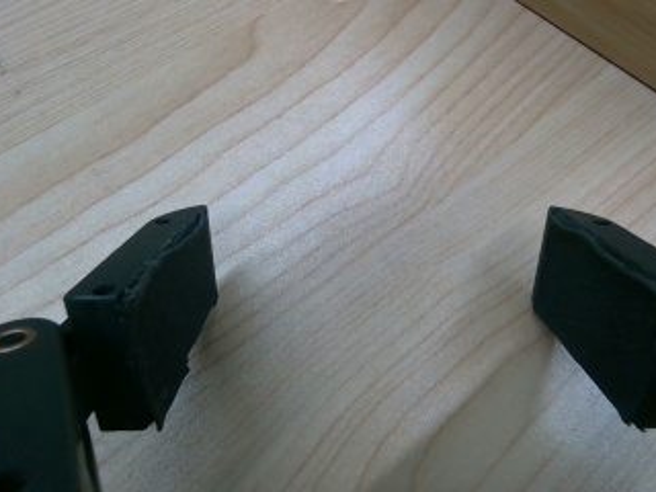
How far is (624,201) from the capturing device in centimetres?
11.0

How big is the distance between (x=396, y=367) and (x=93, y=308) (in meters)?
0.059

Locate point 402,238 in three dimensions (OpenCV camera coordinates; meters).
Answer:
(0.018, -0.002, 0.107)

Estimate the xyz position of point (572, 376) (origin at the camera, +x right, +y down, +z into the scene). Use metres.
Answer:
(0.052, 0.028, 0.092)

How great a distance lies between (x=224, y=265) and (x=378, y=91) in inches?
2.62

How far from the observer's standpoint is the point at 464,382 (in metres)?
0.093

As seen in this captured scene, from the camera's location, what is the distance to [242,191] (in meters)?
0.114

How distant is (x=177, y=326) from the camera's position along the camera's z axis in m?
0.079

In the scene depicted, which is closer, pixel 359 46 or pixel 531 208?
pixel 531 208

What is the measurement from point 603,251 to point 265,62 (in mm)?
104

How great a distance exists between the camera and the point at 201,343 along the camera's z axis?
98mm

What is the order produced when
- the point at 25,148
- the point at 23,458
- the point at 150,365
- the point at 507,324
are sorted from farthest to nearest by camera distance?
the point at 25,148, the point at 507,324, the point at 150,365, the point at 23,458

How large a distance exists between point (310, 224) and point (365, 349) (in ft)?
0.109

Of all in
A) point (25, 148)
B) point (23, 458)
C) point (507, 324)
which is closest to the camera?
point (23, 458)

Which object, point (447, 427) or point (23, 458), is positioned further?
point (447, 427)

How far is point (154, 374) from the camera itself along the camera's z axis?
70 mm

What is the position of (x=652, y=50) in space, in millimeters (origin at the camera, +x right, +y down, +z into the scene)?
(91, -55, 119)

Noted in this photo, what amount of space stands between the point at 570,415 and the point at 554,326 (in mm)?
18

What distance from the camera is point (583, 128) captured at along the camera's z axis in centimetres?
12.1

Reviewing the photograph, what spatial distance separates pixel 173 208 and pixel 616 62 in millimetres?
134

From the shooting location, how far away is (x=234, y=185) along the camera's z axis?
115 millimetres

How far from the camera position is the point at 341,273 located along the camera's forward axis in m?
0.104

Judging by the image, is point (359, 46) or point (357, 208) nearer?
point (357, 208)
